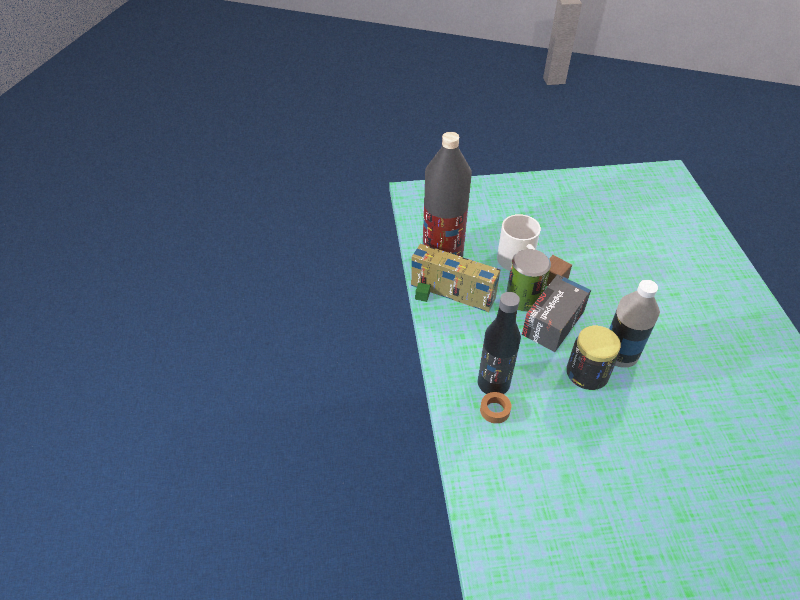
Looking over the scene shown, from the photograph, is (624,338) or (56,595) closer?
(624,338)

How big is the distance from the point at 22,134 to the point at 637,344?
302.7 centimetres

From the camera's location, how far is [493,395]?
3.755 feet

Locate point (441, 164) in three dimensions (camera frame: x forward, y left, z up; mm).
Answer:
(1184, -76, 248)

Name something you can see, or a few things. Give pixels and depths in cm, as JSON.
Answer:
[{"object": "mug", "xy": [519, 231], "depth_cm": 138.6}, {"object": "box", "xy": [555, 312], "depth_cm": 121.0}]

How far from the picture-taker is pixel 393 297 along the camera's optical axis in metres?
2.367

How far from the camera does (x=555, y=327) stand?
46.70 inches

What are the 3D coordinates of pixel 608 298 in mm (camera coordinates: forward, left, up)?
(1322, -426, 3)

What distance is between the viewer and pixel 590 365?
111.8cm

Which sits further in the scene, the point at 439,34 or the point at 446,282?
the point at 439,34

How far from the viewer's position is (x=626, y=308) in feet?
3.674

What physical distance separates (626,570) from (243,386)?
4.693ft

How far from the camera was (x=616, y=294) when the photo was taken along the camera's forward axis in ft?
4.362

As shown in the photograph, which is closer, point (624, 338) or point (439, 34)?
point (624, 338)

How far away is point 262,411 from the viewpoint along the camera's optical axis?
204.7 cm

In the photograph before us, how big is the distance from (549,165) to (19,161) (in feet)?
7.806

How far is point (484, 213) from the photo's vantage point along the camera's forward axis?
149.6 centimetres

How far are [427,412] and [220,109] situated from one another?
1.982 m
